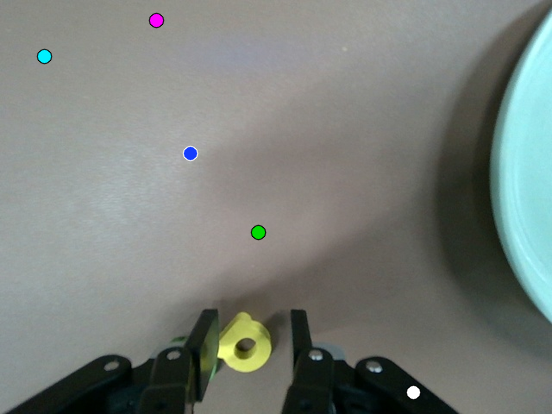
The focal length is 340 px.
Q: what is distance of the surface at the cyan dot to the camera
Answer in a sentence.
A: Along the camera's viewing axis, the surface at the cyan dot is 14.9 centimetres out.
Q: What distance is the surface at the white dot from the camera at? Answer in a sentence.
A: Judging by eye, the surface at the white dot is 9.7 centimetres from the camera.
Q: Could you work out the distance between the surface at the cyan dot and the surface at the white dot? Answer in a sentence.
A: distance from the surface at the cyan dot to the surface at the white dot is roughly 19.7 centimetres
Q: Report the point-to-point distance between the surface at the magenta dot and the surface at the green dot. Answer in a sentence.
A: From the surface at the magenta dot to the surface at the green dot it is 10.7 centimetres.
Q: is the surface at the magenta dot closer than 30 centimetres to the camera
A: Yes
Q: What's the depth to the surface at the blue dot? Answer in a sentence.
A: Along the camera's viewing axis, the surface at the blue dot is 15.6 centimetres out.
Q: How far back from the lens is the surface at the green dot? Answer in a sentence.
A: The distance from the camera to the surface at the green dot is 16.2 centimetres.
